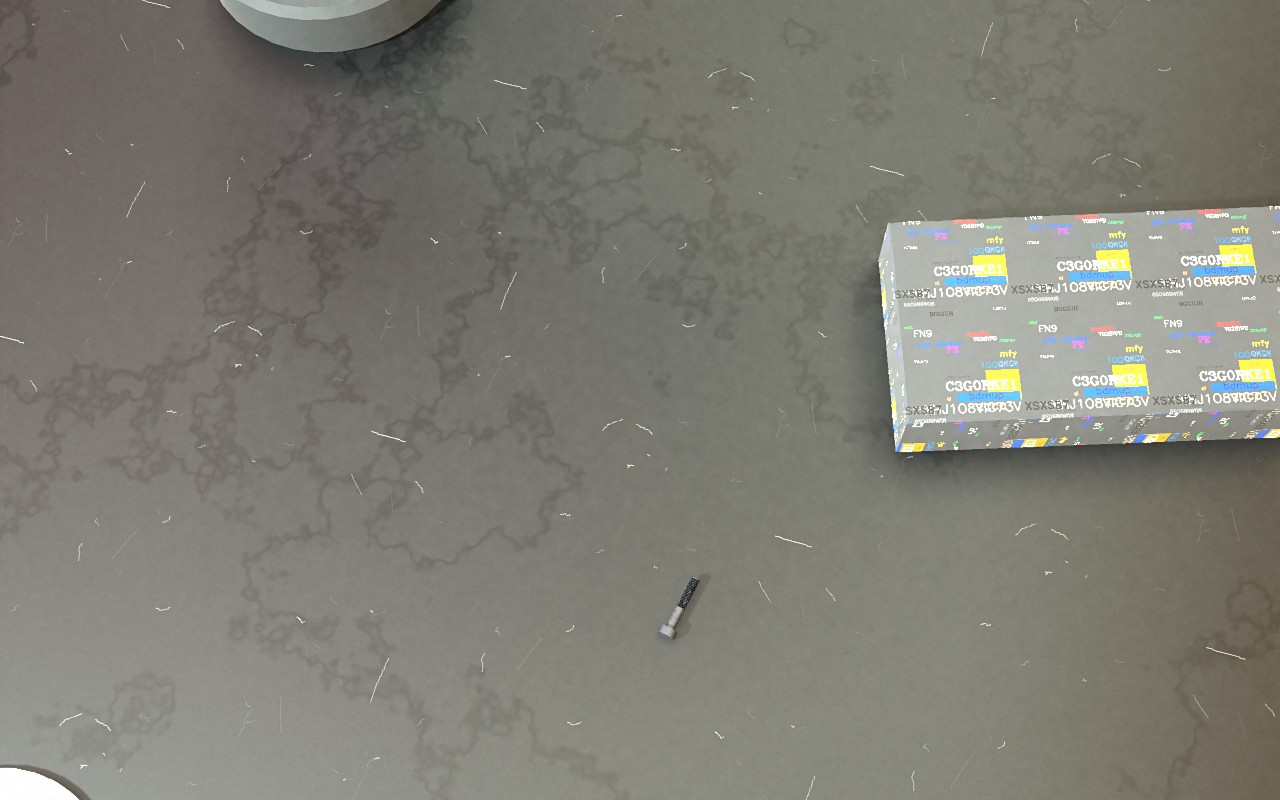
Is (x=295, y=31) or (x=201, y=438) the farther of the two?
(x=295, y=31)

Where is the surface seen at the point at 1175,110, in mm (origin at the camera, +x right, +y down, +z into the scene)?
(245, -133, 724)

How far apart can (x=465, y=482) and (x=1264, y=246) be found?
34.9 cm

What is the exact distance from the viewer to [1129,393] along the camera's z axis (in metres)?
0.64

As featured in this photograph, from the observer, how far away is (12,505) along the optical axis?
0.68m

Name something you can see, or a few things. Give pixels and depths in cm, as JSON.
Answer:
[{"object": "bolt", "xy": [678, 611], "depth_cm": 64.7}]

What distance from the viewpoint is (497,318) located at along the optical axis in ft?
2.30

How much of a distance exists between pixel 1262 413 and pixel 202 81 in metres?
0.49

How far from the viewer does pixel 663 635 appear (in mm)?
648

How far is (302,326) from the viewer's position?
70.2cm

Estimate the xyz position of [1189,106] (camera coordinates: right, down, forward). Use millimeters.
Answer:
(252, -134, 724)

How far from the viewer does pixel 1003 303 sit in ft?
2.14

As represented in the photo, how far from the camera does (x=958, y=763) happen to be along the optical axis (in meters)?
0.63

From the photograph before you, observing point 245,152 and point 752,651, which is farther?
point 245,152

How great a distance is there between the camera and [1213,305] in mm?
649

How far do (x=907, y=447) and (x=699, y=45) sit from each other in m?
0.22

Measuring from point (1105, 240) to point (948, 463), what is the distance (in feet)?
0.37

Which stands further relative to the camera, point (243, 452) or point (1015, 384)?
point (243, 452)
